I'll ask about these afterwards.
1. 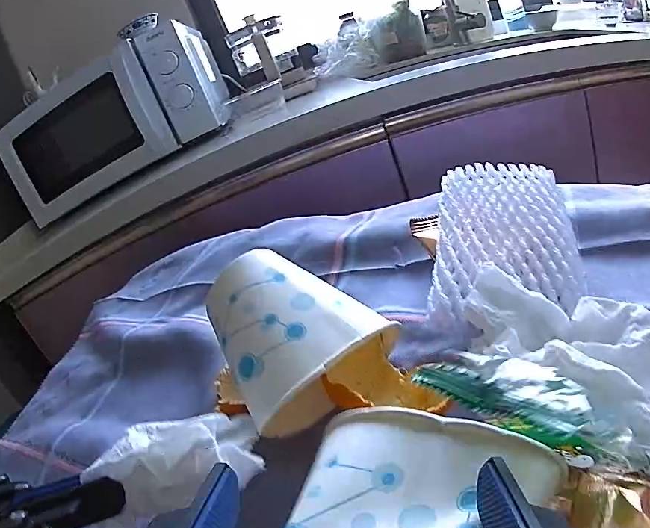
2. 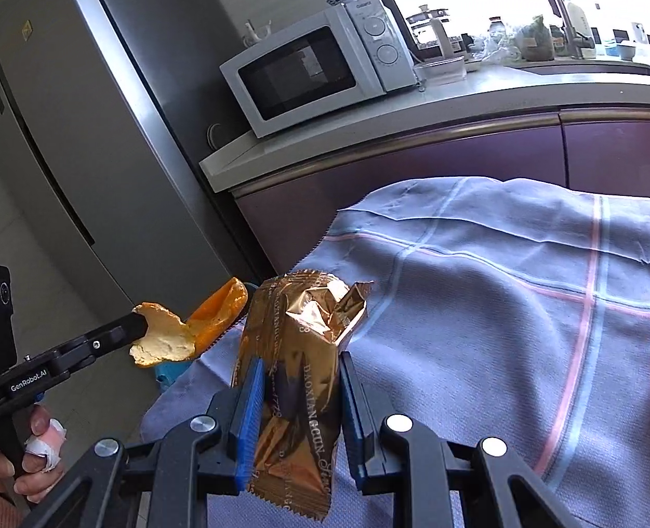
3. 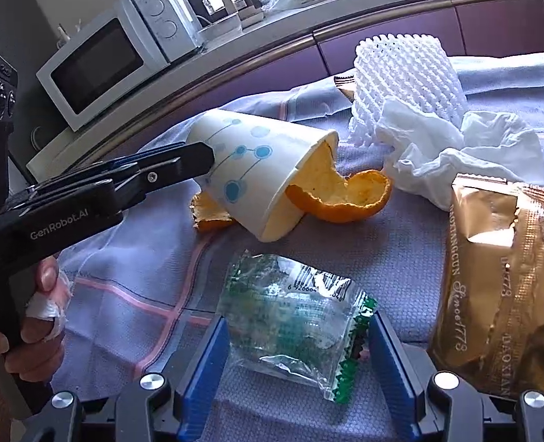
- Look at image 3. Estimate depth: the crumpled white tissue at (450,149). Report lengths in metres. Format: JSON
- {"result_m": 0.136}
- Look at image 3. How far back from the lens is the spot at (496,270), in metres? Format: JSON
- {"result_m": 0.085}
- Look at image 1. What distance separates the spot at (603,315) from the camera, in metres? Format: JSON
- {"result_m": 0.164}
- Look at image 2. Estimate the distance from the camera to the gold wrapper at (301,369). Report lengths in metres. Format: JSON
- {"result_m": 0.106}
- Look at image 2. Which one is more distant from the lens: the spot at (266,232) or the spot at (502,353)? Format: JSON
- {"result": "spot at (266,232)"}
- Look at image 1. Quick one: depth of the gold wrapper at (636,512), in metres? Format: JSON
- {"result_m": 0.092}
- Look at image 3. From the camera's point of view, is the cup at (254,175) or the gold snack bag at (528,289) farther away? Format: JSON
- {"result": "cup"}
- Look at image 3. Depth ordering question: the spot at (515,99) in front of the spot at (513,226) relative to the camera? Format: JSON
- {"result": false}
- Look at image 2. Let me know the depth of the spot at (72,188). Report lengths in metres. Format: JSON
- {"result_m": 0.709}
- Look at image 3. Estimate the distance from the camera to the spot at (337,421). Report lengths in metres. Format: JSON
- {"result_m": 0.096}
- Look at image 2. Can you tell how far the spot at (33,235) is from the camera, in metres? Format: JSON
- {"result_m": 0.959}
